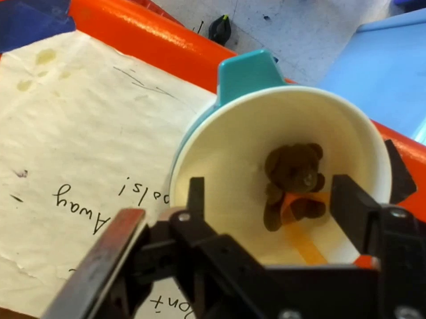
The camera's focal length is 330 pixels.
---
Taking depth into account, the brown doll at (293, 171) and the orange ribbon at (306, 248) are 5.5 cm apart.
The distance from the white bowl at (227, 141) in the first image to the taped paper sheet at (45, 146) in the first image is 11.9 cm.
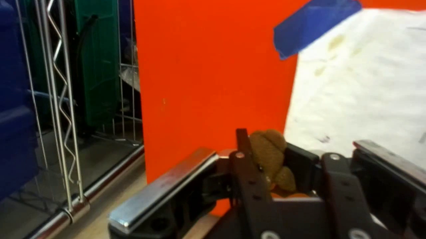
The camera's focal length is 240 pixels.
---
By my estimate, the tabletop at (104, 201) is 39.4 cm from the camera.
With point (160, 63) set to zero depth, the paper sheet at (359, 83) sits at -4.5 cm.
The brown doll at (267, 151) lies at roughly 14.2 cm from the camera.
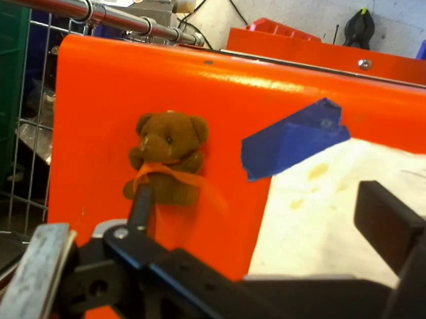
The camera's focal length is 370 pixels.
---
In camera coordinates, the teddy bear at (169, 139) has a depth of 19.4 cm.
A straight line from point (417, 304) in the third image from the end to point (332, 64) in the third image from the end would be 117.8 cm long.
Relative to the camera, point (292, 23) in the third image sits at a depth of 104.6 cm.
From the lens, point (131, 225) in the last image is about 12.0 cm away.
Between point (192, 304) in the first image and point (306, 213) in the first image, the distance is 15.4 cm.
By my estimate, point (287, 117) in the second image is 20.9 cm from the camera.
